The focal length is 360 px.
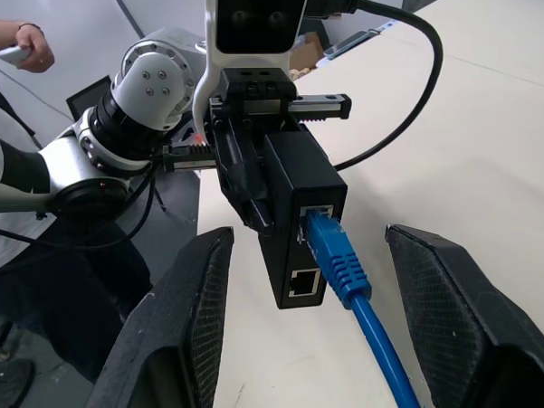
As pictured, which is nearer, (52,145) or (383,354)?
(383,354)

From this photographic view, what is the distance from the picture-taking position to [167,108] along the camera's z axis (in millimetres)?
261

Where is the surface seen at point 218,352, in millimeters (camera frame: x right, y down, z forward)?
(-12, 33, 79)

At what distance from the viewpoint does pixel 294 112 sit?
0.18 m

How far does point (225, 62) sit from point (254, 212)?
3.30 inches

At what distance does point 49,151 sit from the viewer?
0.969 feet

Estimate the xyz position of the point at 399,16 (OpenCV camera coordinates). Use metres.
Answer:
(0.063, -0.093, 0.175)

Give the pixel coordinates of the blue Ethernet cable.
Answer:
(338, 255)

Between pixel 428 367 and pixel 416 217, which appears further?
pixel 416 217

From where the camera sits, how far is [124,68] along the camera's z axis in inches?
9.74

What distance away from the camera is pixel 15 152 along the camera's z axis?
26.8 cm

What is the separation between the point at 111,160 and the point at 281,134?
0.19 m

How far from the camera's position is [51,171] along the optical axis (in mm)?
286

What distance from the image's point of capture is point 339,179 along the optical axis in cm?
12.4

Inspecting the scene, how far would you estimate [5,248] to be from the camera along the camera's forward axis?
2.052ft

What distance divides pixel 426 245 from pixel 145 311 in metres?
0.06

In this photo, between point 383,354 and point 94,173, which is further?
point 94,173

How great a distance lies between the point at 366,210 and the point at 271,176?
0.613 feet
